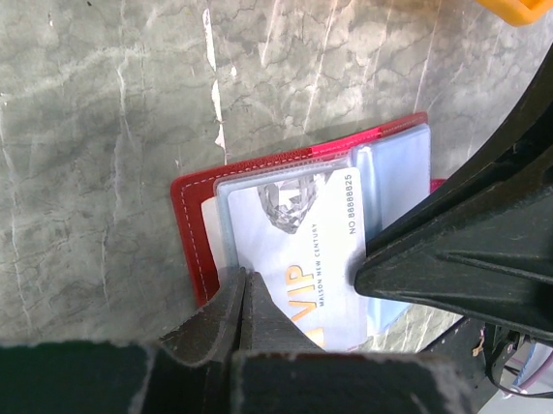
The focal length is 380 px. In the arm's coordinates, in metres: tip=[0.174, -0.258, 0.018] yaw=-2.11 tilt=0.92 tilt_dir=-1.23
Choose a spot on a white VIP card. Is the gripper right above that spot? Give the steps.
White VIP card: pixel (308, 256)
Where the gripper would land: (234, 274)
Error right in the picture ≈ 0.024 m
Error up in the picture ≈ 0.007 m
Picture right, in the arm's axes = (cos(yaw), sin(yaw)) = (cos(-2.11), sin(-2.11)) = (-0.513, -0.858)
Picture up, in the arm's axes = (-sin(yaw), cos(yaw)) = (0.858, -0.513)
Move = error right · picture right + error up · picture up = 0.024 · (-0.513, -0.858) + 0.007 · (0.858, -0.513) = (-0.006, -0.024) m
Goal = tip + move = (0.174, -0.258) + (-0.006, -0.024) = (0.168, -0.282) m
Distance to move = √((-0.006)² + (-0.024)²) = 0.025 m
Lined up (within 0.02 m)? 0.025 ≥ 0.02, so no
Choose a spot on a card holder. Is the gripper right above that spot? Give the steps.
Card holder: pixel (185, 221)
Where the gripper would land: (234, 274)
Error right in the picture ≈ -0.023 m
Error up in the picture ≈ 0.025 m
Picture right, in the arm's axes = (cos(yaw), sin(yaw)) = (cos(-2.11), sin(-2.11)) = (-0.513, -0.858)
Picture up, in the arm's axes = (-sin(yaw), cos(yaw)) = (0.858, -0.513)
Move = error right · picture right + error up · picture up = -0.023 · (-0.513, -0.858) + 0.025 · (0.858, -0.513) = (0.033, 0.007) m
Goal = tip + move = (0.174, -0.258) + (0.033, 0.007) = (0.207, -0.251) m
Distance to move = √(0.033² + 0.007²) = 0.034 m
Lined up (within 0.02 m)? 0.034 ≥ 0.02, so no
